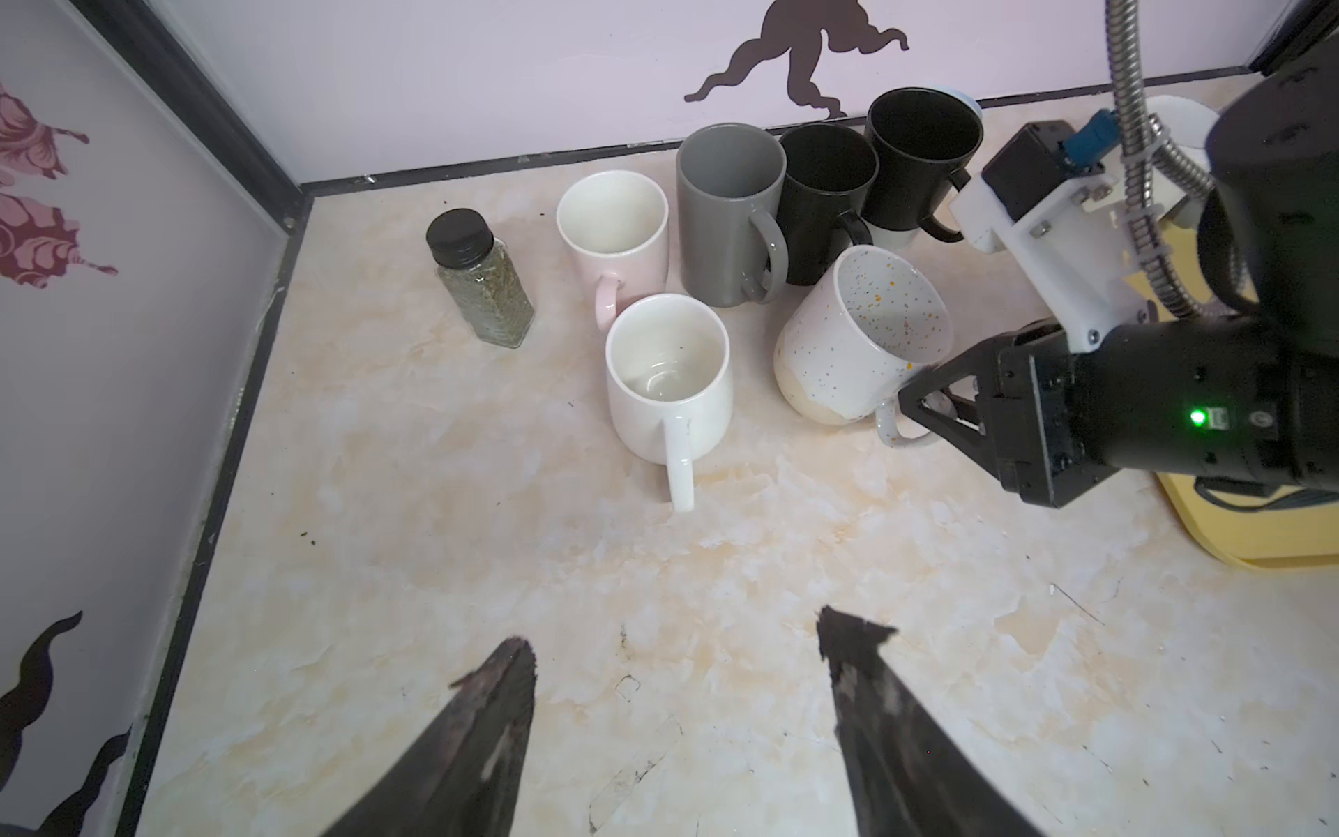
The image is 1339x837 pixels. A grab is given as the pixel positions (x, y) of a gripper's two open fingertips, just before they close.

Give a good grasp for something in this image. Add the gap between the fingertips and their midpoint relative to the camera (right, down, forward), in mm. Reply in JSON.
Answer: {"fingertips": [[603, 403], [736, 397]], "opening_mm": 90, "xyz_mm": [-5, 1, 315]}

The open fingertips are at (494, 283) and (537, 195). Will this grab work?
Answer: No

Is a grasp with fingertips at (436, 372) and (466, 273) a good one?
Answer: No

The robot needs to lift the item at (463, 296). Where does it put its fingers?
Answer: [[453, 311], [492, 223]]

